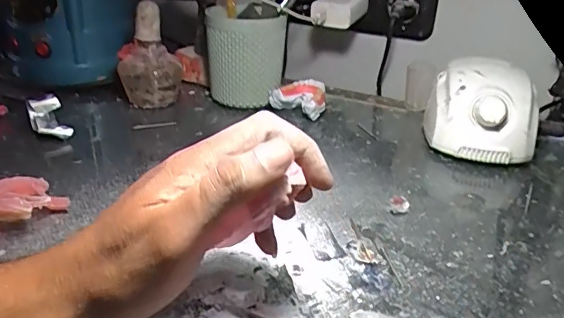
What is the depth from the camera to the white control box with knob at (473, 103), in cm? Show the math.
Edges: (424, 111), (539, 111)
True size across the line of sight ≈ 12.4 cm
Size in the image = 539 − 424 = 115 px
Focal length ≈ 500 px
Depth = focal length × true size ÷ size in the image = 500 × 12.4 ÷ 115 = 53.9 cm
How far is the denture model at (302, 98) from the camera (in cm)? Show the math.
Edges: (268, 100), (325, 100)
True size across the line of sight ≈ 7.0 cm
Size in the image = 325 − 268 = 57 px
Depth = focal length × true size ÷ size in the image = 500 × 7.0 ÷ 57 = 61.4 cm
